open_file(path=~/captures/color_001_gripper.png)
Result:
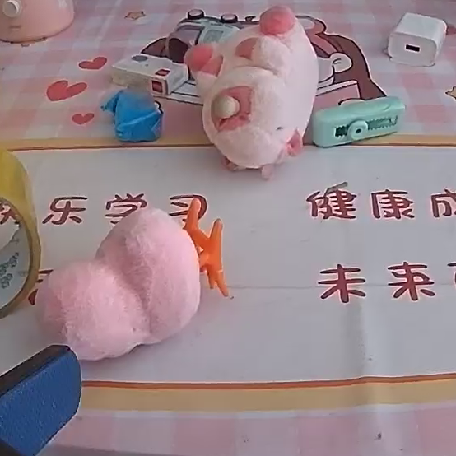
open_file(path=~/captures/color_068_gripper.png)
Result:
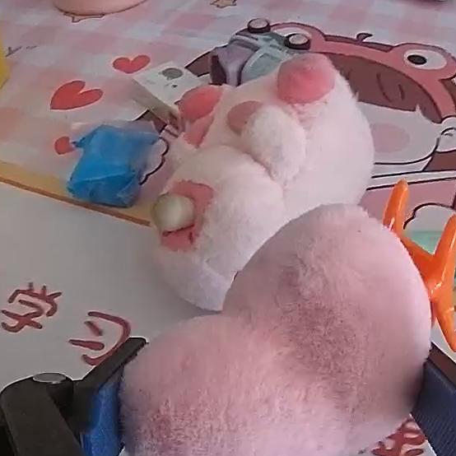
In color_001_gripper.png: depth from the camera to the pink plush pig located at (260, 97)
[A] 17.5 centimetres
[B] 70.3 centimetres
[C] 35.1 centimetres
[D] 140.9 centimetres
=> C
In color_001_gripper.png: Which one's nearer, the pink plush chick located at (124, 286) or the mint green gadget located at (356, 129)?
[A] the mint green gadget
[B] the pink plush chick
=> B
